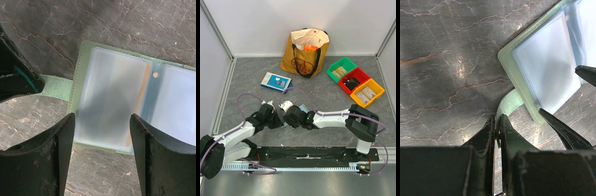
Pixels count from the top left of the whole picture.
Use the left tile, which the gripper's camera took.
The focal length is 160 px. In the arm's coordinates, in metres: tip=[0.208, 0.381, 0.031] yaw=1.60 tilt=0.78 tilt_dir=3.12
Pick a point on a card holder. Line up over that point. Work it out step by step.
Card holder: at (150, 98)
Spot straight below the gripper: (101, 113)
Offset right in the picture ≈ 0.050 m
Offset up in the picture ≈ 0.017 m
Picture right, in the arm's axes = (cos(yaw), sin(yaw)) = (cos(1.60), sin(1.60)) = (-0.029, 1.000)
Picture up, in the arm's axes = (-sin(yaw), cos(yaw)) = (-1.000, -0.029)
Move = offset right × picture right + offset up × picture up = 0.050 × (-0.029, 1.000) + 0.017 × (-1.000, -0.029) = (-0.018, 0.050) m
Goal = tip + move = (0.208, 0.381) + (-0.018, 0.050) = (0.190, 0.431) m
Distance to move = √((-0.018)² + 0.050²) = 0.053 m
Lined up to begin with (within 0.02 m)? 0.053 ≥ 0.02, so no
